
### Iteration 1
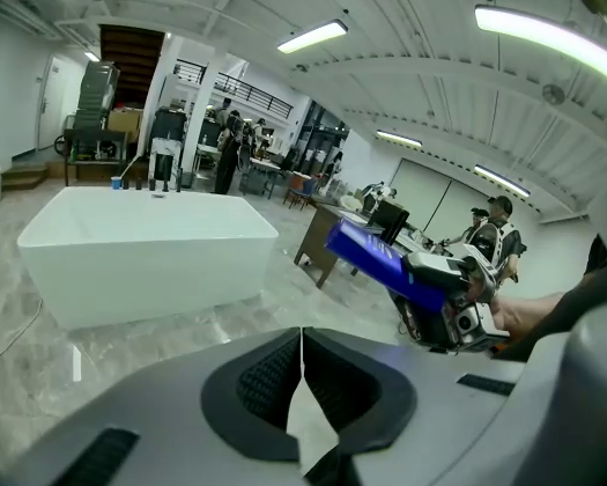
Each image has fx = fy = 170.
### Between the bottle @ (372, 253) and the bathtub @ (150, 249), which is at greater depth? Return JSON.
{"answer": "bathtub"}

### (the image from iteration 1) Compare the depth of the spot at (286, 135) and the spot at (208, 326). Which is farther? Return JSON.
{"answer": "spot at (286, 135)"}

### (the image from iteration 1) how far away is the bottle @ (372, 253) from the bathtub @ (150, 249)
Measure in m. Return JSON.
{"answer_m": 0.90}


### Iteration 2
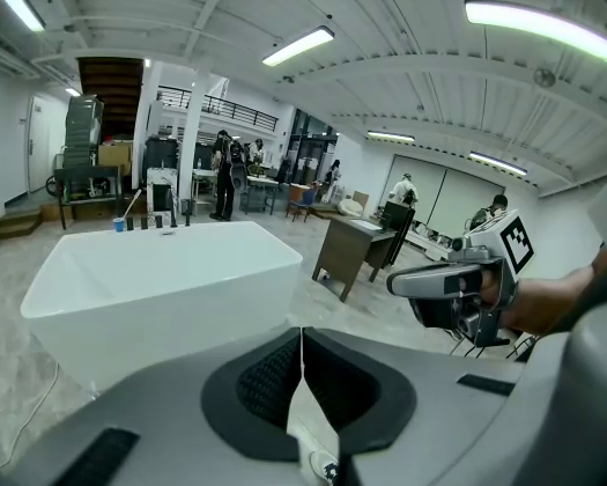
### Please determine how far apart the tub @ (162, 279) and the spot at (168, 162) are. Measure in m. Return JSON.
{"answer_m": 2.98}

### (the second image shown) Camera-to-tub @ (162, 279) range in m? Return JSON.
{"answer_m": 0.62}

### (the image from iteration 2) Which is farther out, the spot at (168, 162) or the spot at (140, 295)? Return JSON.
{"answer": "spot at (168, 162)"}

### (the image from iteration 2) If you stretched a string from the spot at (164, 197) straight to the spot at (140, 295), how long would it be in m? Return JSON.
{"answer_m": 2.43}

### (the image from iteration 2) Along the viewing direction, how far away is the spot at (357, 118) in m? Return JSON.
{"answer_m": 3.76}

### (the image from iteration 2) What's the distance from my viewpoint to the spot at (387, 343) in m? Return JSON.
{"answer_m": 1.30}

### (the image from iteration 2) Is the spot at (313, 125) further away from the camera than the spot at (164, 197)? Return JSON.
{"answer": true}

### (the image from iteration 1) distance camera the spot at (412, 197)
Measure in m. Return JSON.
{"answer_m": 4.74}

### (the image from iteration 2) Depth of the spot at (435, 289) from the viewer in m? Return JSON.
{"answer_m": 0.15}

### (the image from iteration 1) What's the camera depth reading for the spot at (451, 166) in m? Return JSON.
{"answer_m": 3.81}

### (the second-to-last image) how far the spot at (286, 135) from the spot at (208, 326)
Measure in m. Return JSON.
{"answer_m": 6.08}

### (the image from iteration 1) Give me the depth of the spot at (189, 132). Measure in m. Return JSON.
{"answer_m": 2.40}

